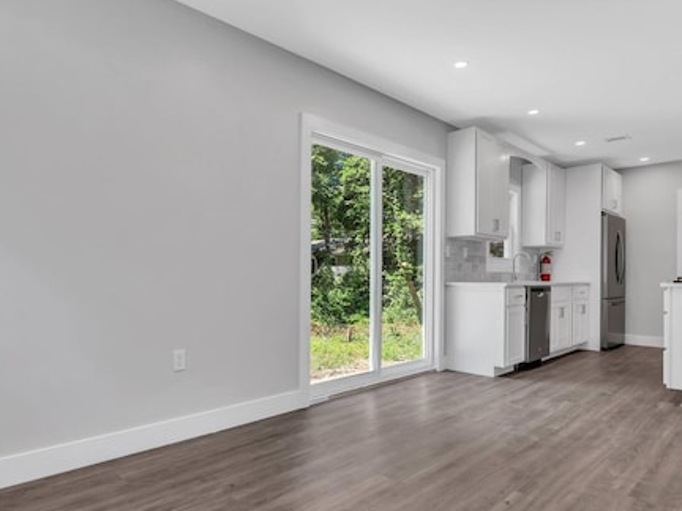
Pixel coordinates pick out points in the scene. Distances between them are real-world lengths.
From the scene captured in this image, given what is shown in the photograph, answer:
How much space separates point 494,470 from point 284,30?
2806 mm

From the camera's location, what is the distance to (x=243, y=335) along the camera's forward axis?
3.07m

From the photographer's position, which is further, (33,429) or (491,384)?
(491,384)

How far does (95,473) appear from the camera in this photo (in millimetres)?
2237

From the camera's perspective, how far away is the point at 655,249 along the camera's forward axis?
6763 millimetres

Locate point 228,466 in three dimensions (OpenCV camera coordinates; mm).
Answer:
(-567, 1056, 2354)

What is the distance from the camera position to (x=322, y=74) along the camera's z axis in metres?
3.68

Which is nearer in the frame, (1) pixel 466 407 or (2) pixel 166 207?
(2) pixel 166 207

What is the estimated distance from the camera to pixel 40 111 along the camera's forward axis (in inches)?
88.4

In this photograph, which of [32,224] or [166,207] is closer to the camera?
[32,224]

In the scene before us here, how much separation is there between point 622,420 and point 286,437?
224 cm

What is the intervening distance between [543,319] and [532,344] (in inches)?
15.4

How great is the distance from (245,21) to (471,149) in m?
2.68

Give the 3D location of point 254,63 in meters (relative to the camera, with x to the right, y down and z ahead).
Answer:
(-0.57, -1.25, 3.21)

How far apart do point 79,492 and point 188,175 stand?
172 cm

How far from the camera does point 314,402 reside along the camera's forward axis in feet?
11.8

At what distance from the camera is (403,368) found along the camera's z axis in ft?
14.9

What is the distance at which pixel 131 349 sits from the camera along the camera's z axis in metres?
2.52

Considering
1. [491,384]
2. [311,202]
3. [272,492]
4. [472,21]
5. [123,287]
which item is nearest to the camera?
[272,492]

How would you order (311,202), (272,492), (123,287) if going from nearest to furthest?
1. (272,492)
2. (123,287)
3. (311,202)

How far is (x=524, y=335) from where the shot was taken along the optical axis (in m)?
4.88

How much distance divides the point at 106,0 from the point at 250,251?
156 cm

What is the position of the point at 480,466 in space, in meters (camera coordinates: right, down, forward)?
(0.70, 1.06, 2.43)
